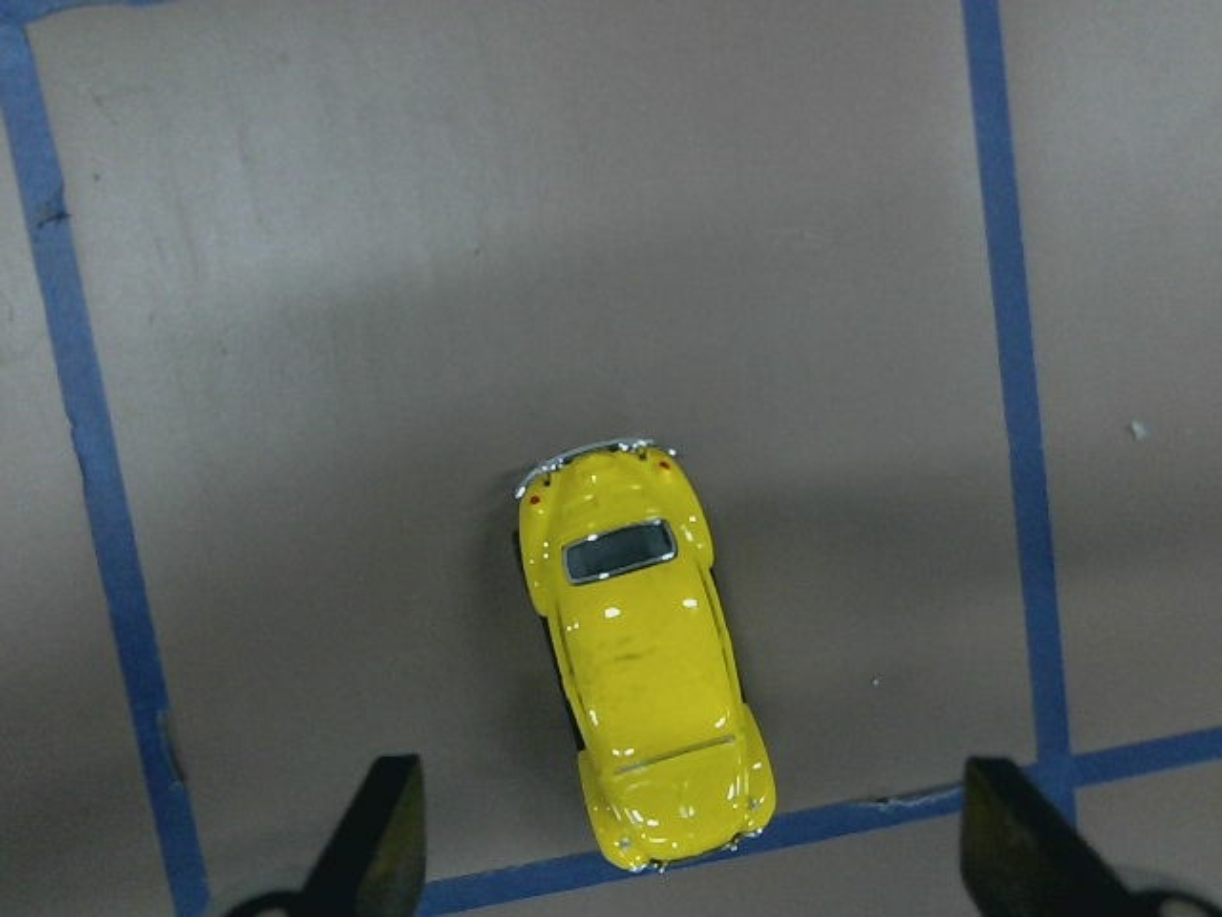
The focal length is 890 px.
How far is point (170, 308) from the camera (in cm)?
21.2
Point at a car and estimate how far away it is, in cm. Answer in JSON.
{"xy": [642, 650], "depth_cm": 20.1}
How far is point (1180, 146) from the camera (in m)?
0.23
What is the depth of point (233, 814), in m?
0.23
